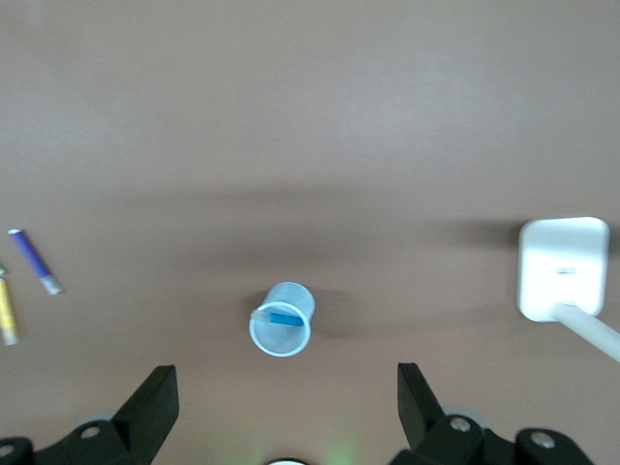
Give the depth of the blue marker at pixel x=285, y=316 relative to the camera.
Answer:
Roughly 61.1 cm from the viewpoint.
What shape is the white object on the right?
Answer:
Rectangular with rounded corners
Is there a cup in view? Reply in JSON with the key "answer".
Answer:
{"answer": "yes"}
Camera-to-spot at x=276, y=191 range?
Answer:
Its depth is about 61.1 cm.
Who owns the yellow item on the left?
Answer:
I can't tell from the photo who owns it.
